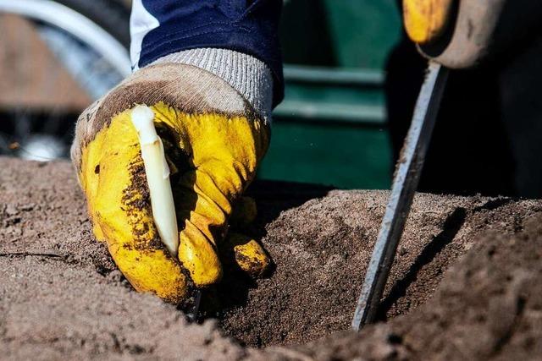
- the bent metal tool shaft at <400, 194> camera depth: 0.663 m
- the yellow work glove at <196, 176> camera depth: 0.739 m
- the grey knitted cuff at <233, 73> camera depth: 0.798 m
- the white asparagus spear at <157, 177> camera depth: 0.691 m
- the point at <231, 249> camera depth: 0.745 m
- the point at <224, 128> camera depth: 0.758 m
